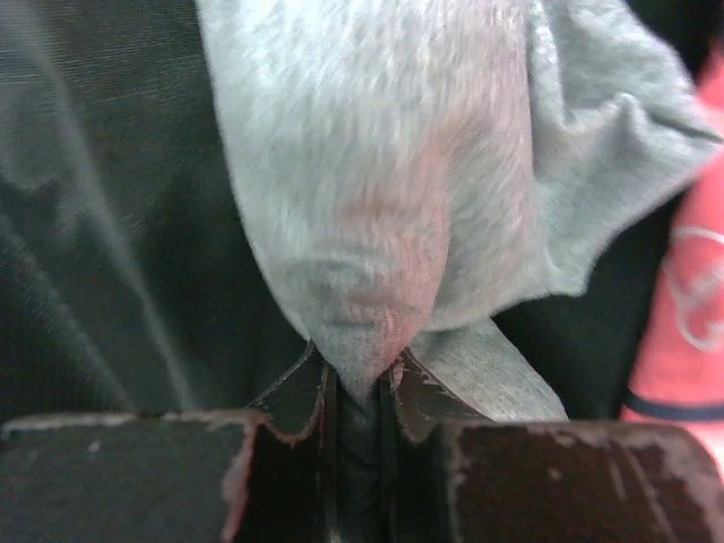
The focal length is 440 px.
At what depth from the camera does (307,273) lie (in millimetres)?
96

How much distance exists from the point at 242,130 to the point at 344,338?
0.162 feet

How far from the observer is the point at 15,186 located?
10.6 centimetres

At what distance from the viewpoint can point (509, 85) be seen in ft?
0.287

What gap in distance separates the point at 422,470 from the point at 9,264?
13.4cm

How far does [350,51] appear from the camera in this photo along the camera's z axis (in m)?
0.076

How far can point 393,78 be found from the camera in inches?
3.06

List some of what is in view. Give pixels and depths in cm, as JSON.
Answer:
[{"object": "grey cloth", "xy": [372, 170], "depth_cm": 8.3}]

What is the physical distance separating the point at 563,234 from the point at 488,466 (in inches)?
4.22

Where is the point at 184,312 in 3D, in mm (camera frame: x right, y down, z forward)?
(-59, 14, 142)

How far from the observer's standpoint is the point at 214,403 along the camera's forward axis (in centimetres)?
16.1

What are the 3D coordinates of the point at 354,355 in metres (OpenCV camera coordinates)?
(-0.003, 0.018, 0.096)

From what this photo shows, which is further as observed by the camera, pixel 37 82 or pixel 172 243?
pixel 172 243

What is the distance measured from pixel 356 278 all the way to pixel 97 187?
7.0 cm

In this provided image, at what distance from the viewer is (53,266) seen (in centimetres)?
12.7

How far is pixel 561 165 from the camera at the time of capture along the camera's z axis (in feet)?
0.356

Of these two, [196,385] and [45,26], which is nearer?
[45,26]

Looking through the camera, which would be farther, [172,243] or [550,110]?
[172,243]
